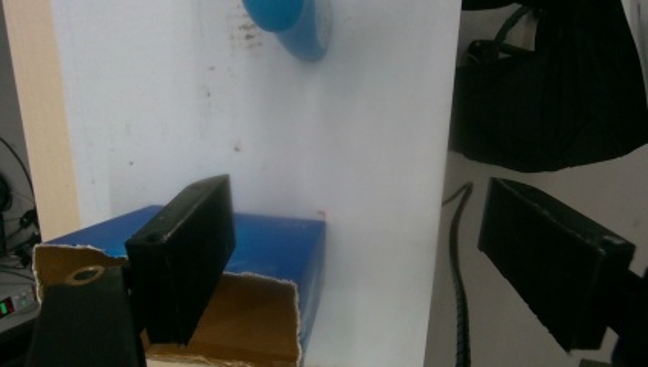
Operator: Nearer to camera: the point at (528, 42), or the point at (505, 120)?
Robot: the point at (505, 120)
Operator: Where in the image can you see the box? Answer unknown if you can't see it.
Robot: (252, 253)
